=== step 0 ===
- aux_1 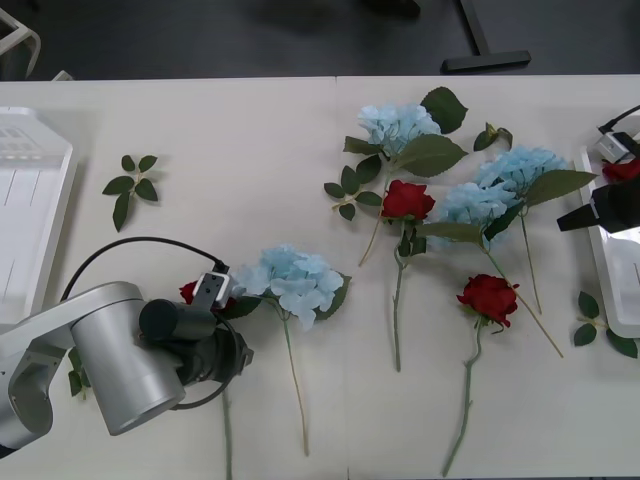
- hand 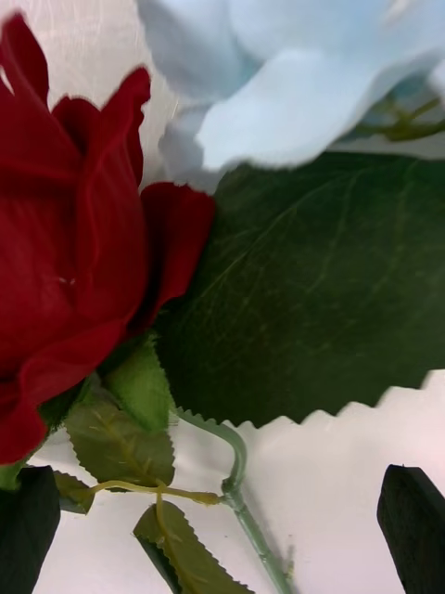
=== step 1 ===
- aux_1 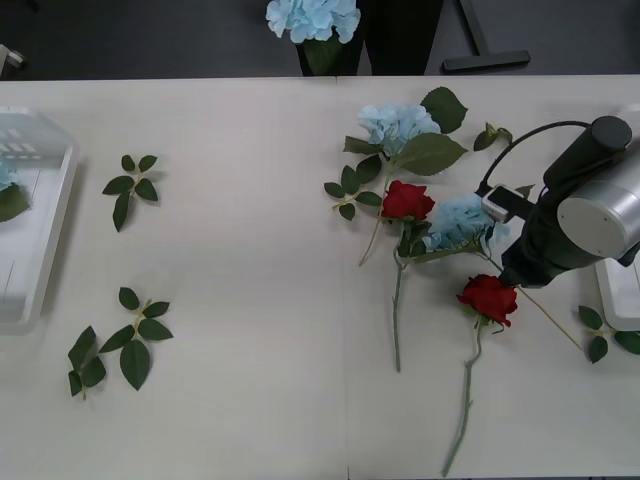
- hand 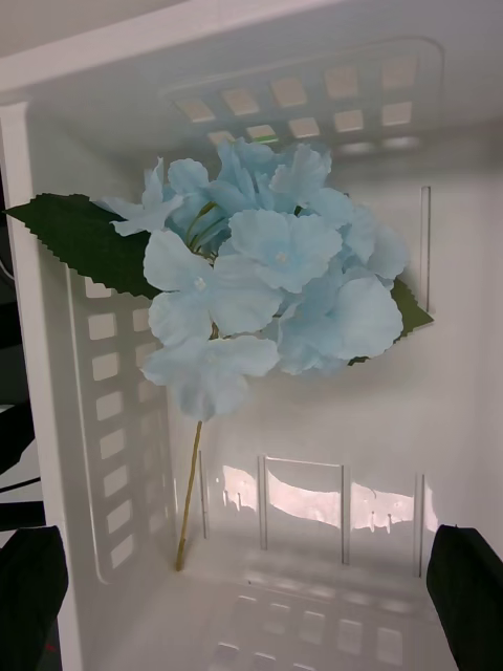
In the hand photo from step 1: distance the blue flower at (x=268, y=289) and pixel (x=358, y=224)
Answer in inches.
Estimated: 2.5 inches.

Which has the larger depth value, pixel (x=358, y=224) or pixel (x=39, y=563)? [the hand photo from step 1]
pixel (x=358, y=224)

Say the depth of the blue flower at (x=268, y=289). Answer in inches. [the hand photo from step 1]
I'd say 6.9 inches.

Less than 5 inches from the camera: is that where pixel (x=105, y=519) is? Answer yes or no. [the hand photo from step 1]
no

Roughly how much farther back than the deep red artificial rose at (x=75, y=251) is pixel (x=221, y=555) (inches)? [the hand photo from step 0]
Roughly 3.8 inches farther from the camera.

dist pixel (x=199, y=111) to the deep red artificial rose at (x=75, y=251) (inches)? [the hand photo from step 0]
Best guess: 1.5 inches.

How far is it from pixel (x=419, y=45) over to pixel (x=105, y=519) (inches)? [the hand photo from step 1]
Somewhere around 11.8 inches.

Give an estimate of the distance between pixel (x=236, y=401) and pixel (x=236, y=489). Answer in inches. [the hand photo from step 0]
They're about 3.4 inches apart.

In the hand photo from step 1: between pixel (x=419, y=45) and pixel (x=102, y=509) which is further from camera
Looks like pixel (x=102, y=509).

